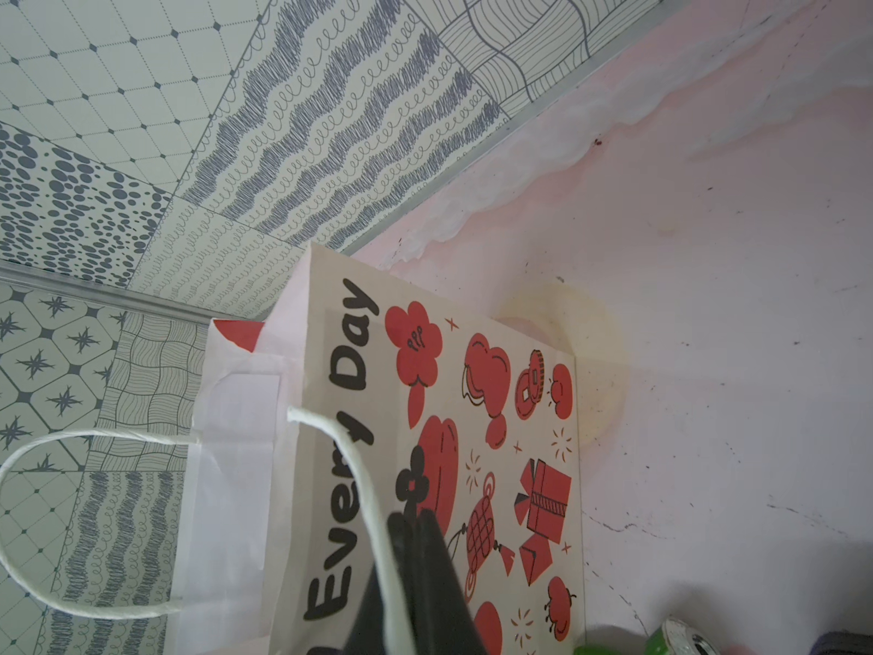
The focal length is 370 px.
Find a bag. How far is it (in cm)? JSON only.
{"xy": [450, 397], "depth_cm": 19.7}
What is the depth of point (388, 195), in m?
0.570
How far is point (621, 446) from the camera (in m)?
0.282
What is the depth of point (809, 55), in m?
0.251
